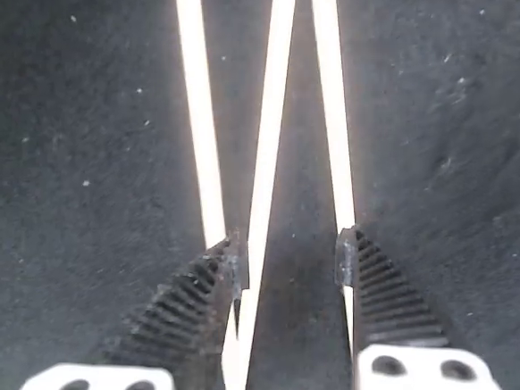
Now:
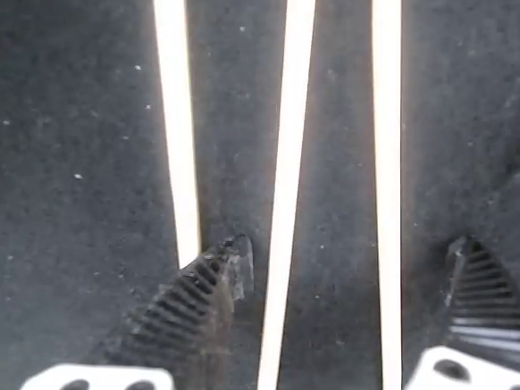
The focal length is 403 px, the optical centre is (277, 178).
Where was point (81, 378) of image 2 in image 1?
on the gripper
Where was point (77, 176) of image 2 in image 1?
[85, 183]
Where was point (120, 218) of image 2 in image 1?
[122, 219]
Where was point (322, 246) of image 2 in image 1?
[293, 236]
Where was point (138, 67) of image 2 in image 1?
[139, 90]
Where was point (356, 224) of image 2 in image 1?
[322, 213]
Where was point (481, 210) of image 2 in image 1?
[419, 196]
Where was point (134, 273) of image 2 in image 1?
[134, 268]
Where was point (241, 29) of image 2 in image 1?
[223, 58]
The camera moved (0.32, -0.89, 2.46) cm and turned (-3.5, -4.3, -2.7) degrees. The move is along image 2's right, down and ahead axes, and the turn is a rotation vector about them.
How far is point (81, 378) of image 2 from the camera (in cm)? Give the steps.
Same point in image 1: it moves with the camera, so can't triangulate
Depth: about 7.1 cm
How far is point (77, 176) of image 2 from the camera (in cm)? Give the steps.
Same point in image 1: (85, 183)
Lens distortion: small
Without the rotation = (85, 183) rotated by (3.5, 4.3, 2.7) degrees = (121, 151)
Shift in x = 121 - 77 = 44 px
Pixels from centre = 121 - 277 = -156 px
Depth = (focal length * move right - pixels from centre * move ahead) / shift = (403 * 0.32 - (-156) * 2.46) / 44 = (128.96 - (-383.76)) / 44 = 512.72 / 44 = 11.7 cm
